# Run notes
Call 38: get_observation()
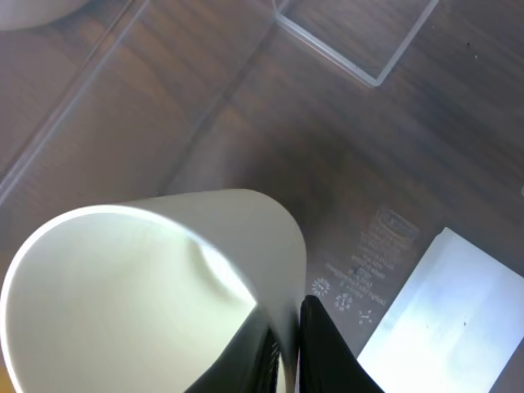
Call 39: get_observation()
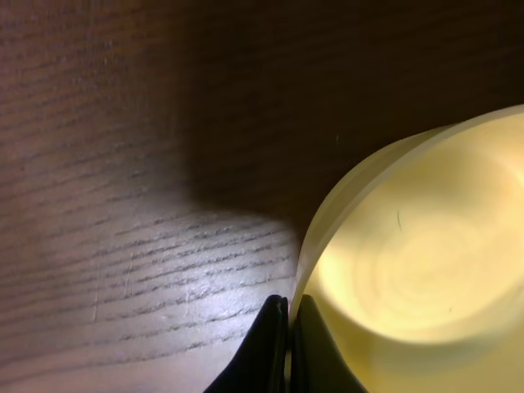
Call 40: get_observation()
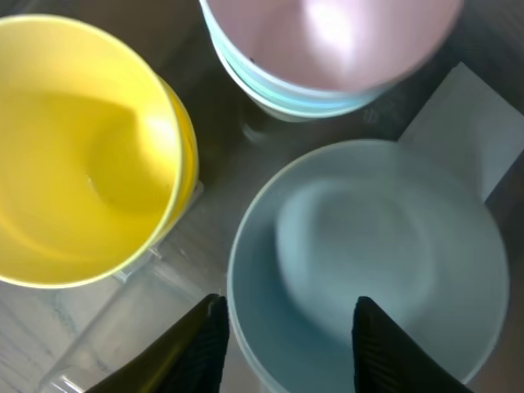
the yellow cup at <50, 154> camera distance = 155 mm.
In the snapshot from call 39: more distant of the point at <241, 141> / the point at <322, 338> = The point at <241, 141>.
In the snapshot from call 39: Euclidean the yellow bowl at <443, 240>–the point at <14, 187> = 141 mm.
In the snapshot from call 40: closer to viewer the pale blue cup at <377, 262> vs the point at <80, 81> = The point at <80, 81>.
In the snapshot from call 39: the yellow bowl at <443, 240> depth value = 114 mm.
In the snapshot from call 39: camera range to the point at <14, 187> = 119 mm.
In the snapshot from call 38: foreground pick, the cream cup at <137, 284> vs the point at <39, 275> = The point at <39, 275>.
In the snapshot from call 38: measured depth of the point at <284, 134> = 198 mm.
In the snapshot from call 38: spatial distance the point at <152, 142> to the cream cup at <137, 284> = 90 mm.
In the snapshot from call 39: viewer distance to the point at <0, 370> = 137 mm.
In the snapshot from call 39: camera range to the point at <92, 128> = 114 mm.
